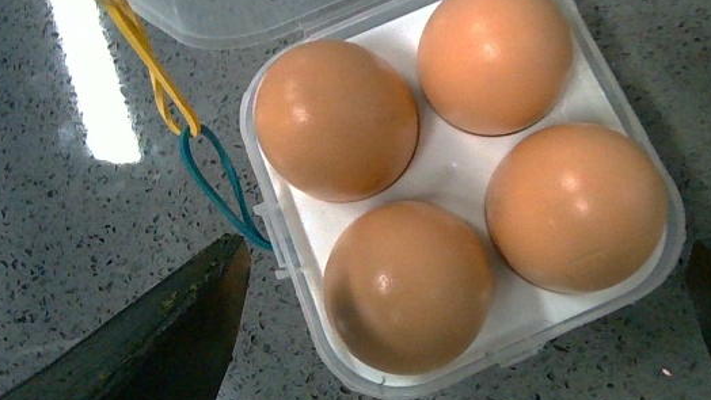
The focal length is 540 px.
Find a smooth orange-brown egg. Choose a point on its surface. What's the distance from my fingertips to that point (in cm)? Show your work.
Where the fingertips would meet: at (457, 252), depth ≈ 10.0 cm
Smooth orange-brown egg: at (407, 285), depth ≈ 11.8 cm
Ahead = object depth - fingertip depth = 11.8 - 10.0 = 1.8 cm
Right of the fingertips ≈ -0.9 cm
Down from the fingertips ≈ 1.1 cm
Total distance = sqrt(ahead^2 + right^2 + down^2) = sqrt(1.8^2 + (-0.9)^2 + 1.1^2) = 2.3 cm
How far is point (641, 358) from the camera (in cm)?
15.9
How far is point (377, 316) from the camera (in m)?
0.12
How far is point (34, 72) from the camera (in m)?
0.21
